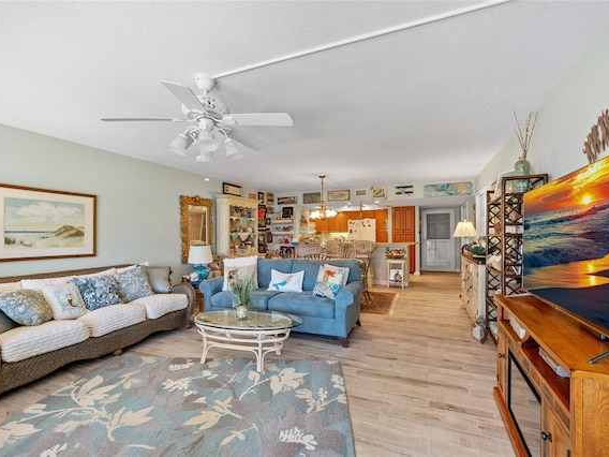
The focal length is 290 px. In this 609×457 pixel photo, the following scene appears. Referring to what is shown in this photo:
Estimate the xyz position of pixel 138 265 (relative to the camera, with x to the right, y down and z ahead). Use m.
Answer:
(-2.28, 0.51, 3.92)

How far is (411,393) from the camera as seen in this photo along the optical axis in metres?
2.32

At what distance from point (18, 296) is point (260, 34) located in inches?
121

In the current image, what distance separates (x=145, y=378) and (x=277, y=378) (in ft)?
3.89

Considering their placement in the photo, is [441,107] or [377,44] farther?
[441,107]

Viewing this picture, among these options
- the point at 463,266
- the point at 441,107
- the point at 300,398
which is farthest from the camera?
the point at 463,266

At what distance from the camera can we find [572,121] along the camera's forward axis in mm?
2044

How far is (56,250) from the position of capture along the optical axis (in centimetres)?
344

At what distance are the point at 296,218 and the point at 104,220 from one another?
506cm

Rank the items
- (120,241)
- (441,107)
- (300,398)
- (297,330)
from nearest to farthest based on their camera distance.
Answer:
(300,398) < (441,107) < (297,330) < (120,241)

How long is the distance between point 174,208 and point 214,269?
1.31 meters

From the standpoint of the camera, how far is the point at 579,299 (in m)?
1.33

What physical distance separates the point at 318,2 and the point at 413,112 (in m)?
1.64

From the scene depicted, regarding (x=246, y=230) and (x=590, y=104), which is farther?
(x=246, y=230)

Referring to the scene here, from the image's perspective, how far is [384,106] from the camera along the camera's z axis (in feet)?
8.59

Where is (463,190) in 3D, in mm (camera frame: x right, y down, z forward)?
(3519, -839, 6341)

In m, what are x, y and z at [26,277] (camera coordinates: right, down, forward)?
(-3.00, 0.53, 3.07)

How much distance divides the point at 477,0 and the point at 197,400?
3085mm

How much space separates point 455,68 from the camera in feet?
6.59

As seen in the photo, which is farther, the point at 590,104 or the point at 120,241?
the point at 120,241

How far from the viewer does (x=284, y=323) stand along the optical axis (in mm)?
2836

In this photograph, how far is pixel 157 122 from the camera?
9.75 ft

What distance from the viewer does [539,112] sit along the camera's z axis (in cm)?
260
